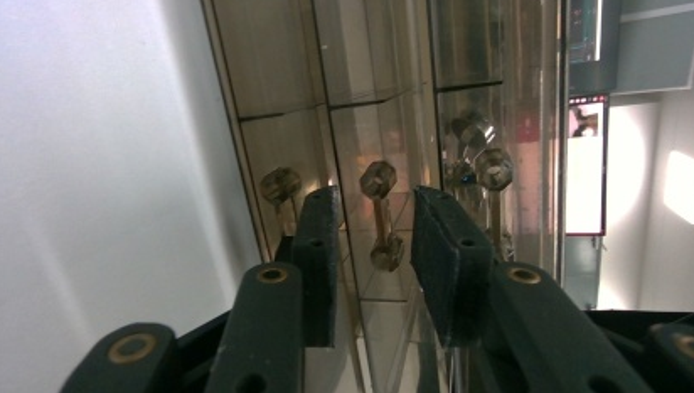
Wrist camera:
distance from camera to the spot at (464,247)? 72 mm
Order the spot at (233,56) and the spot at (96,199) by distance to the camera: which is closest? The spot at (96,199)
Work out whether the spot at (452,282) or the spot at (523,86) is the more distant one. The spot at (523,86)
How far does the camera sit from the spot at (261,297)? 61 mm
